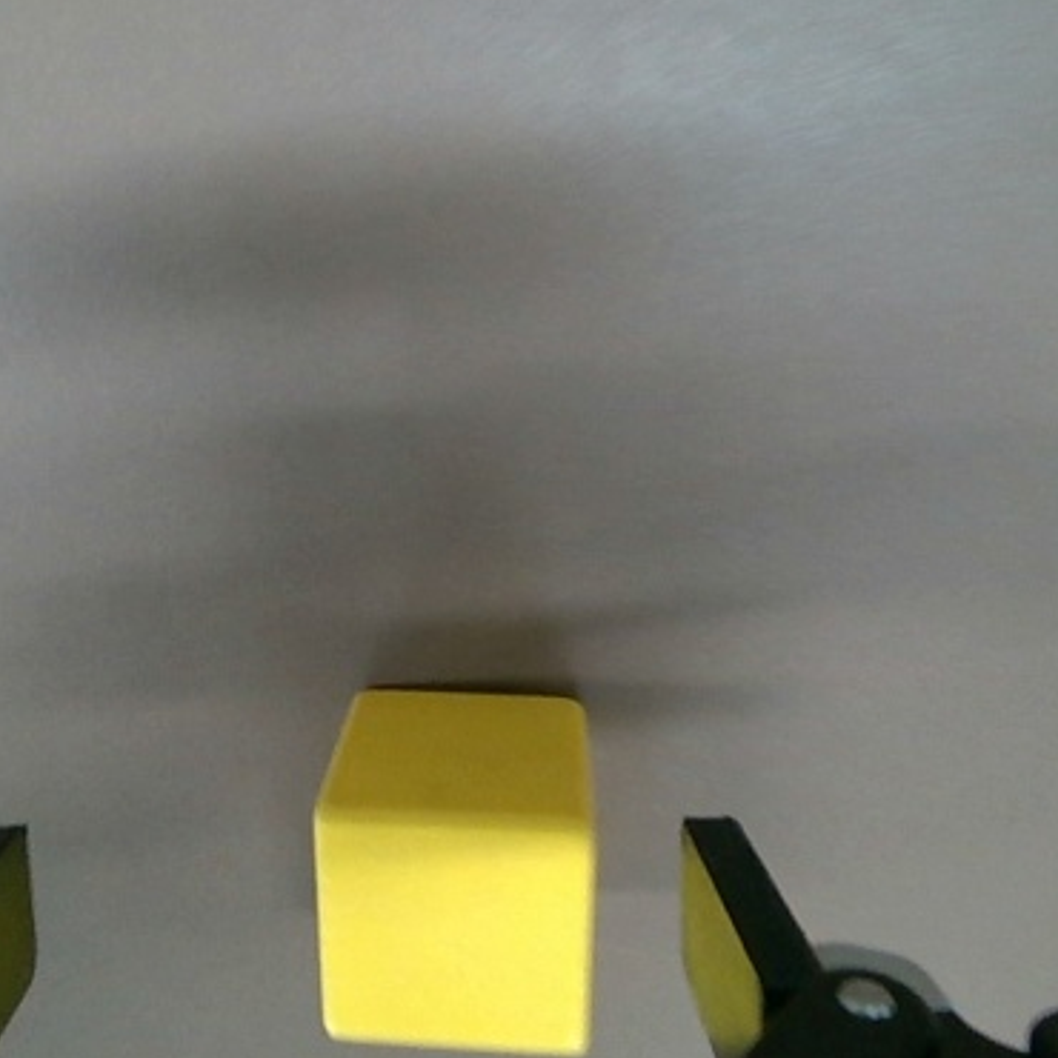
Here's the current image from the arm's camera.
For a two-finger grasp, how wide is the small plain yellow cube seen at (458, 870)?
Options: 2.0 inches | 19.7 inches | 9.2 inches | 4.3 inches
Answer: 2.0 inches
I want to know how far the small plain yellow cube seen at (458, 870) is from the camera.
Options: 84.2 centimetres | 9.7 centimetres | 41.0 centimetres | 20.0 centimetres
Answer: 20.0 centimetres
